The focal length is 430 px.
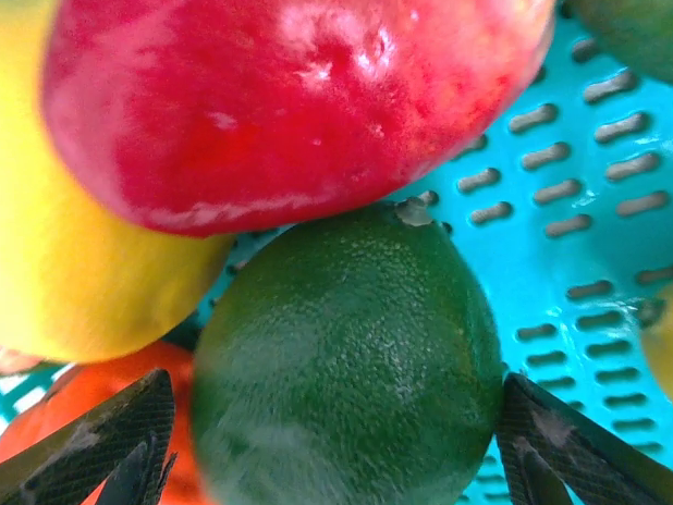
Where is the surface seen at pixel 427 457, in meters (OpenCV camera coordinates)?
(0.015, 0.034, 0.071)

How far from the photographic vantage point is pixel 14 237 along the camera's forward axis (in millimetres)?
66

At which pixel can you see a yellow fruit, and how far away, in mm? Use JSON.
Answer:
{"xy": [86, 265], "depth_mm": 73}

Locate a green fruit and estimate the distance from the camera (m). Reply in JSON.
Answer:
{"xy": [346, 362], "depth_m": 0.070}

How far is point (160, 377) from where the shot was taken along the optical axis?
90mm

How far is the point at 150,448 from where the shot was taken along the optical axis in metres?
0.085

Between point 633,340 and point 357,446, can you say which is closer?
point 357,446

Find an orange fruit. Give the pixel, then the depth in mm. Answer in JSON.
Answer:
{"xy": [97, 390], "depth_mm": 116}

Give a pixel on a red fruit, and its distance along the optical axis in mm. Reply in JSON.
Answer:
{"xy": [293, 101], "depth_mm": 51}

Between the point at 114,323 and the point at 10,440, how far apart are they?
0.065 m

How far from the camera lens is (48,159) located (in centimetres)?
6.2

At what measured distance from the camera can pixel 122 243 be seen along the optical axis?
2.84 inches

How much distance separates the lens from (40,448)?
63mm

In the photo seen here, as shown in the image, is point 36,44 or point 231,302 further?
point 231,302

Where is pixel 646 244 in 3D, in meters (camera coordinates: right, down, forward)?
(0.072, -0.002, 0.099)

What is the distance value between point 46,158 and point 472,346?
0.244 feet

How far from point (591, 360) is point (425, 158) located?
0.090 m

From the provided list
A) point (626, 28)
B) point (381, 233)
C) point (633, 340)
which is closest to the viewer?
point (626, 28)

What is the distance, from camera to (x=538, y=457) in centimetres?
8.0

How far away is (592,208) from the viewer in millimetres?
99

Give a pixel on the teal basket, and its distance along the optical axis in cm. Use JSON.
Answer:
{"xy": [597, 200], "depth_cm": 9.8}

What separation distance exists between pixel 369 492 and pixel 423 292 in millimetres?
34
